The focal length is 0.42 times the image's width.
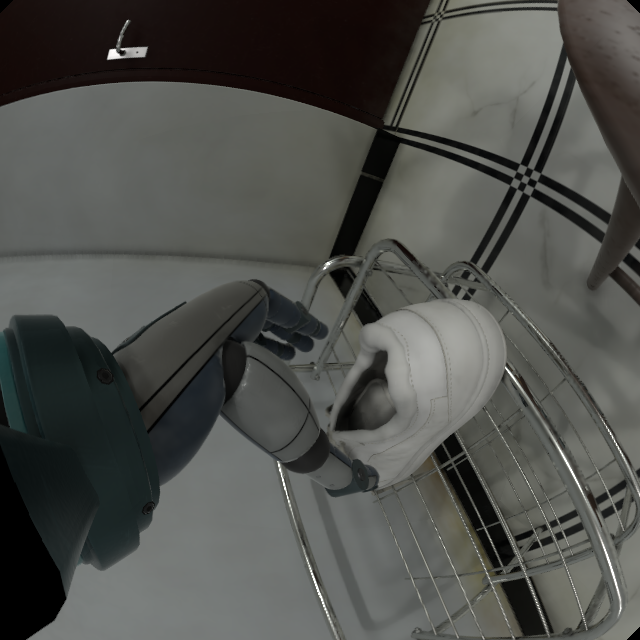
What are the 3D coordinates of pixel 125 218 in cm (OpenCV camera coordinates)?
(-63.9, -33.3, 67.0)

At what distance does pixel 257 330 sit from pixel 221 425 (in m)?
0.422

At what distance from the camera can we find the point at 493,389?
0.157m

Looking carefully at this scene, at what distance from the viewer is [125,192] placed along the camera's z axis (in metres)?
0.616

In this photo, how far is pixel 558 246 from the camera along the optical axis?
35.9 cm

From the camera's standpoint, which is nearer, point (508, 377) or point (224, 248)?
point (508, 377)

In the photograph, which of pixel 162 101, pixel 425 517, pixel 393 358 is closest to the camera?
pixel 393 358

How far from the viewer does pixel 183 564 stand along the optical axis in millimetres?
234

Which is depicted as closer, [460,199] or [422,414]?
[422,414]

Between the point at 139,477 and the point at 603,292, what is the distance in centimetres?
59.1

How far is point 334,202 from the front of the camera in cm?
88.8

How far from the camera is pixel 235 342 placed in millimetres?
87

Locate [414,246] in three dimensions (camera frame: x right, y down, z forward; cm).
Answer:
(28.4, -22.1, 74.9)

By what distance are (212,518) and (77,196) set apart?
0.967m

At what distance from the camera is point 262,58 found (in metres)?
0.574

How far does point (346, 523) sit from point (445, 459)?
28.6 centimetres

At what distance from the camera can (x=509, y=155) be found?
42.6 cm

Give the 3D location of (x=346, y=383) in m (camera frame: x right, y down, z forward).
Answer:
(0.021, 0.051, 0.209)

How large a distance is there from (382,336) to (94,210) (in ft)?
3.179

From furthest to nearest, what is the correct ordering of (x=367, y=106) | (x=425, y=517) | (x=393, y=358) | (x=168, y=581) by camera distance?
1. (x=367, y=106)
2. (x=425, y=517)
3. (x=168, y=581)
4. (x=393, y=358)

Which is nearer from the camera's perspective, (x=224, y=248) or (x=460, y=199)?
(x=460, y=199)

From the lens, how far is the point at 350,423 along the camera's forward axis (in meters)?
0.236

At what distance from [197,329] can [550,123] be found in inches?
28.39
